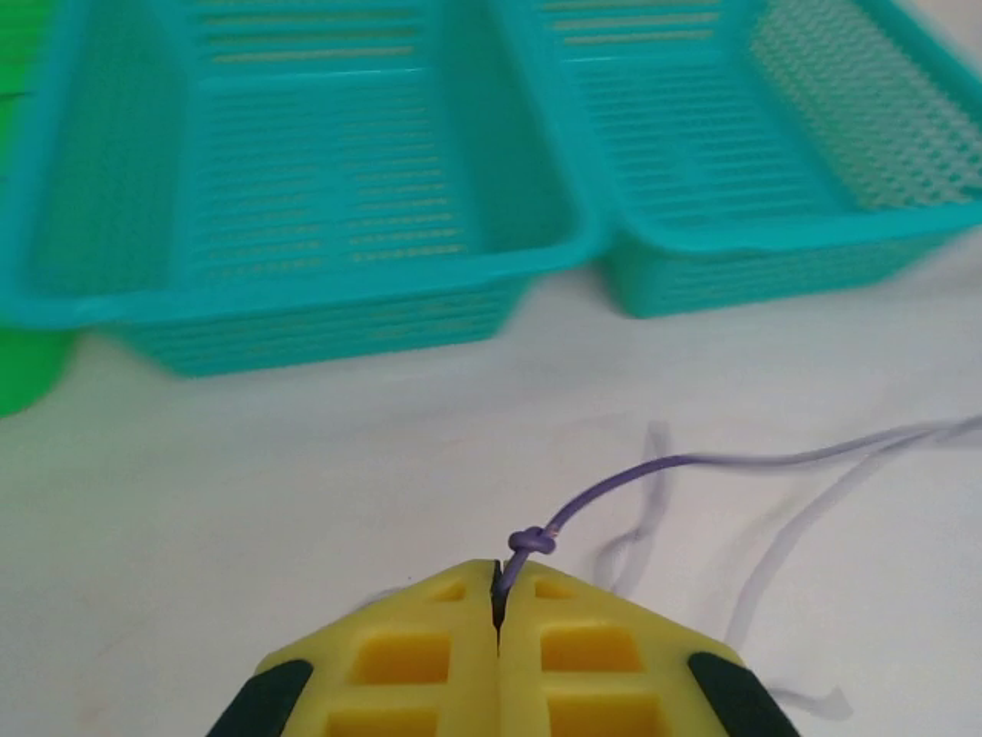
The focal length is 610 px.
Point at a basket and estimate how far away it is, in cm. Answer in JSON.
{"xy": [257, 183], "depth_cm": 41.4}
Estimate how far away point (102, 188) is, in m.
0.311
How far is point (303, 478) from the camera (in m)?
0.306
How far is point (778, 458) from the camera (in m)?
0.328
